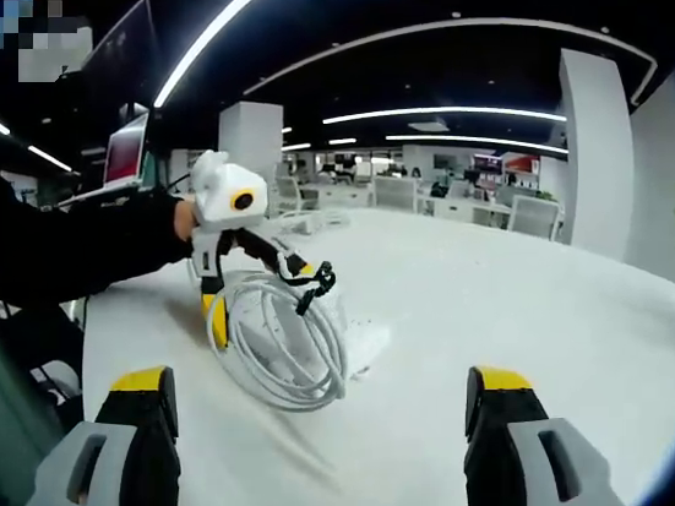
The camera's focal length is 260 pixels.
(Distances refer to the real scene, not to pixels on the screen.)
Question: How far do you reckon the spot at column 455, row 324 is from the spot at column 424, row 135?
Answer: 534.3 centimetres

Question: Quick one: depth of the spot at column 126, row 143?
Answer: 66.5 centimetres

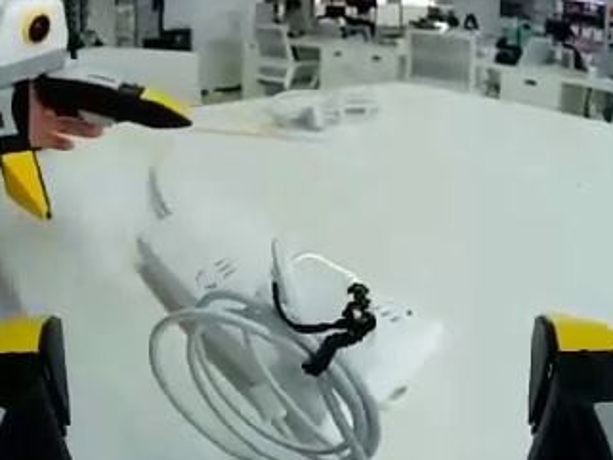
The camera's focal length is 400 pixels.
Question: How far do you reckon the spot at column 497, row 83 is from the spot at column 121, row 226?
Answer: 252.0 centimetres

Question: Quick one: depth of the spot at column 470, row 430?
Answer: 17.2 centimetres

